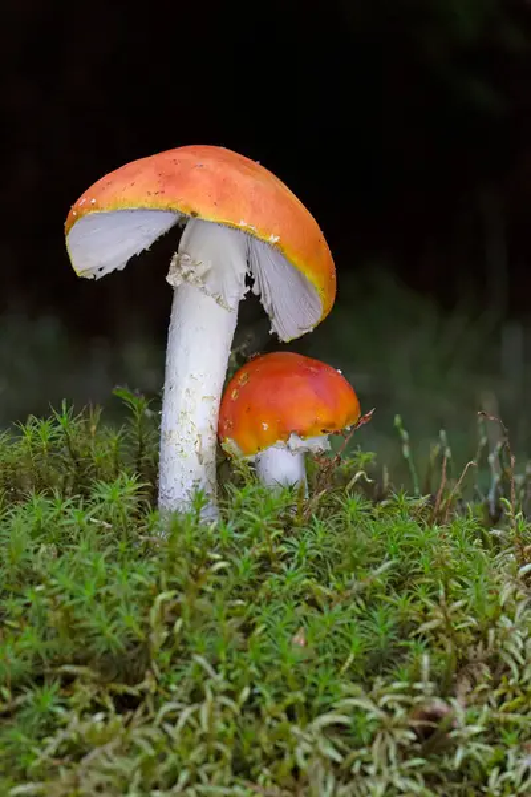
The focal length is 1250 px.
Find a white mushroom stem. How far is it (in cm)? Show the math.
Pixel: (199, 360)
Edge pixels: (181, 509), (213, 225)
Span in the image = √((213 − 181)² + (509 − 225)²) = 286 px
Real span ≈ 10.5 cm
Depth = focal length × real span / span in the image = 1250 × 10.5 / 286 = 45.9 cm
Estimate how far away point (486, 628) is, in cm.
39.0
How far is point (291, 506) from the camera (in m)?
0.437
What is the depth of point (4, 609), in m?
0.387
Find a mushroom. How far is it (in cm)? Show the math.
Pixel: (206, 279)
Edge pixels: (201, 146), (211, 516)
Span in the image = √((211 − 201)² + (516 − 146)²) = 370 px
Real span ≈ 13.5 cm
Depth = focal length × real span / span in the image = 1250 × 13.5 / 370 = 45.6 cm
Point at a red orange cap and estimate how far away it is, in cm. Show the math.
Pixel: (206, 201)
Edge pixels: (81, 195), (320, 230)
Span in the image = √((320 − 81)² + (230 − 195)²) = 242 px
Real span ≈ 7.9 cm
Depth = focal length × real span / span in the image = 1250 × 7.9 / 242 = 40.8 cm
